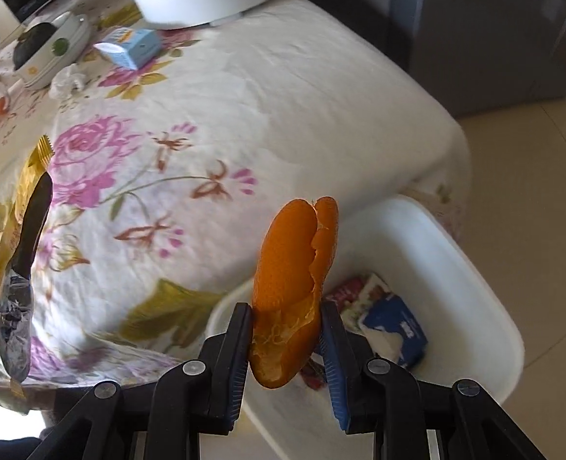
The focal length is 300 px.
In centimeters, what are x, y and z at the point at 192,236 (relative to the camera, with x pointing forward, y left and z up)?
(20.7, 6.5, -0.5)

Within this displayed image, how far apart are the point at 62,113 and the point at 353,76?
1.241 feet

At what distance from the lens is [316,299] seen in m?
0.12

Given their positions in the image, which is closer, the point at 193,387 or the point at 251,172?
the point at 193,387

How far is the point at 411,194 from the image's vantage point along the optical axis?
23.5 cm

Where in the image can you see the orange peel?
[292, 282]

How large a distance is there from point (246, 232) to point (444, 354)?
0.32 meters

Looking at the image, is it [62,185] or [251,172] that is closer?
[251,172]

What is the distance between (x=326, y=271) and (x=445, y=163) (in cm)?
16.2

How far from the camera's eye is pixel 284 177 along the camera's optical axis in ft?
0.70

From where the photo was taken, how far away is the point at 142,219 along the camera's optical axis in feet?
0.72

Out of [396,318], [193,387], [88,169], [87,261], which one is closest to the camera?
[193,387]

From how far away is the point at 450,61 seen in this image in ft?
1.21

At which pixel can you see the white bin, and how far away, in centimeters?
(469, 282), 21.7 centimeters

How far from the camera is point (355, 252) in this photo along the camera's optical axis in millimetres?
330

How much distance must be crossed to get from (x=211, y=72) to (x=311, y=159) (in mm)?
162

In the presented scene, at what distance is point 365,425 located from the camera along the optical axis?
6.4cm

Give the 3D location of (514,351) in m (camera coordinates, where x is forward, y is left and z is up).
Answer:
(0.185, -0.199, -0.104)

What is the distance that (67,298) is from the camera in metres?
0.20
